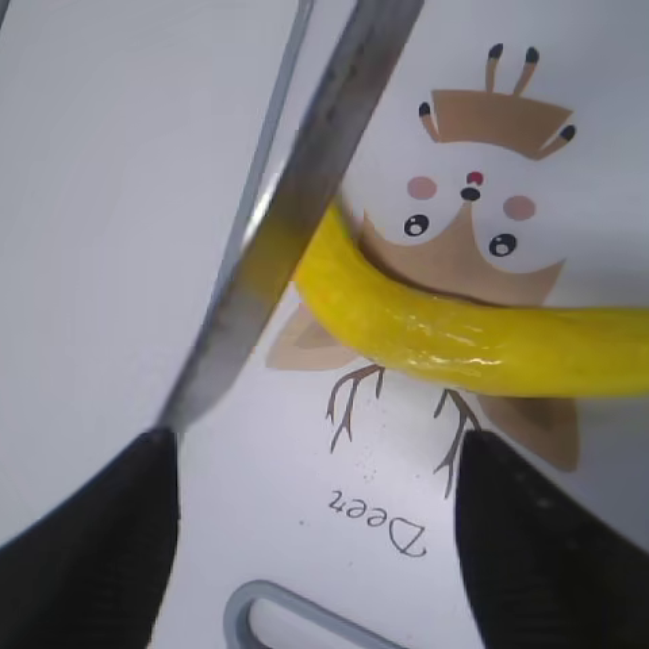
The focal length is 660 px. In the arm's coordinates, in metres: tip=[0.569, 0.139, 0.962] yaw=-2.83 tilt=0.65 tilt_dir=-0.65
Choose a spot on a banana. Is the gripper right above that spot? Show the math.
Banana: pixel (490, 350)
Spot straight below the gripper: (472, 436)
Offset right in the image ≈ 0.014 m
Offset up in the image ≈ 0.033 m
Image right, in the arm's axes = (cos(yaw), sin(yaw)) = (cos(-2.83), sin(-2.83)) = (-0.952, -0.307)
Image up, in the arm's axes = (-sin(yaw), cos(yaw)) = (0.307, -0.952)
Move = offset right × image right + offset up × image up = 0.014 × (-0.952, -0.307) + 0.033 × (0.307, -0.952) = (-0.003, -0.036) m
Goal = tip + move = (0.569, 0.139) + (-0.003, -0.036) = (0.566, 0.103) m
Distance to move = √((-0.003)² + (-0.036)²) = 0.036 m
Lined up (within 0.02 m)? 0.036 ≥ 0.02, so no
